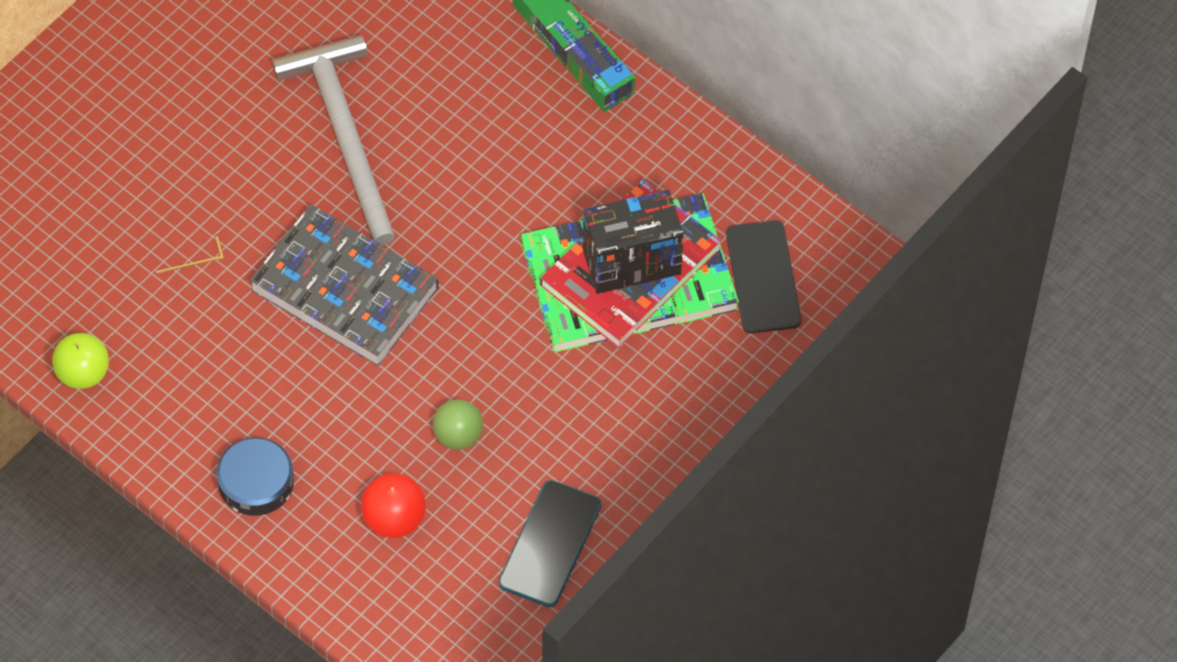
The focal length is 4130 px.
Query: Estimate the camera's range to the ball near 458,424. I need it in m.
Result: approx. 4.61 metres
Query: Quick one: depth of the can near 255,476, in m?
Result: approx. 4.60 metres
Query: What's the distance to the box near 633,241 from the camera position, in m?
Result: approx. 4.63 metres
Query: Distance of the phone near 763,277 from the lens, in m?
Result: approx. 4.76 metres
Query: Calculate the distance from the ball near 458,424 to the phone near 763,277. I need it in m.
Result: approx. 0.41 metres
